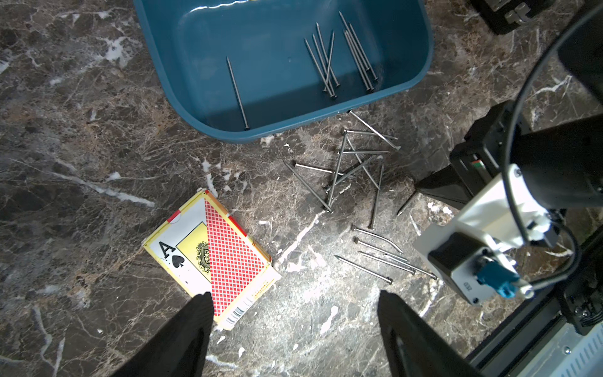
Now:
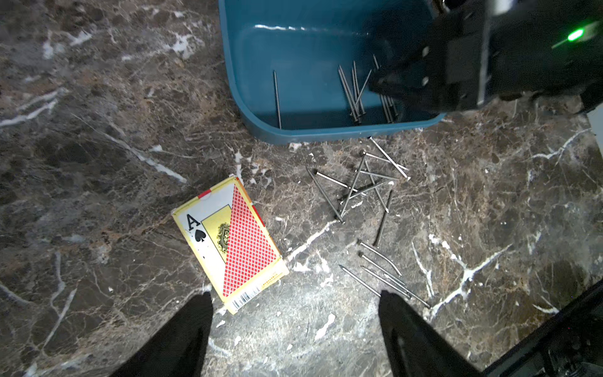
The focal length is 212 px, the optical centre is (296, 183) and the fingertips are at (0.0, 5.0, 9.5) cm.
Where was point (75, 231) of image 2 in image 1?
[47, 281]
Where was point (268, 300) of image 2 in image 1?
[265, 306]
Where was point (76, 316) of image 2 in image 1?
[71, 364]
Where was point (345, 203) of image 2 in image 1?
[331, 190]
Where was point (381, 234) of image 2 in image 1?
[376, 215]
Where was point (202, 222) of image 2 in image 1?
[177, 247]
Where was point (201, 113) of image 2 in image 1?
[155, 126]
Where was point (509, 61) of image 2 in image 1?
out of view
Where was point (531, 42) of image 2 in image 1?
out of view
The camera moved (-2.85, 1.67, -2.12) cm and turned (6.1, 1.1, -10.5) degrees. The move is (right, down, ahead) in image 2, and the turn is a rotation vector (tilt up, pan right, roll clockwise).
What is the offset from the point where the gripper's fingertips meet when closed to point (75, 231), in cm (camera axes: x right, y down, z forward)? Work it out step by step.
Same point in image 1: (47, 281)
Lens distortion: small
Corrected for the turn = (47, 281) rotated by (-6.1, -1.1, 10.5) degrees = (8, 260)
Disparity in x = 8 − 75 = -67 px
Pixels from centre = 8 − 296 = -288 px
Depth = (focal length × move right − pixels from centre × move ahead) / disparity = (212 × (-2.85) − (-288) × (-2.12)) / (-67) = (-604.2 − 610.56) / (-67) = -1214.76 / (-67) = 18.1 cm
Right of the camera ≈ -19.0 cm
Down from the camera ≈ 3.9 cm
From the fingertips = (right, down, depth) − fingertips = (-19.0, 3.9, 18.1) − (0.0, 5.0, 9.5) = (-19.0, -1.1, 8.6) cm
Between the fingers? no
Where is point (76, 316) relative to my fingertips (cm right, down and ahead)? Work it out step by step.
Same point in image 1: (71, 364)
Lens distortion: small
Corrected for the turn = (71, 364) rotated by (-6.1, -1.1, 10.5) degrees = (5, 360)
Disparity in x = 5 − 76 = -71 px
Pixels from centre = 5 − 296 = -291 px
Depth = (focal length × move right − pixels from centre × move ahead) / disparity = (212 × (-2.85) − (-291) × (-2.12)) / (-71) = (-604.2 − 616.92) / (-71) = -1221.12 / (-71) = 17.2 cm
Right of the camera ≈ -17.9 cm
Down from the camera ≈ 10.2 cm
From the fingertips = (right, down, depth) − fingertips = (-17.9, 10.2, 17.2) − (0.0, 5.0, 9.5) = (-17.9, 5.2, 7.7) cm
Between the fingers? no
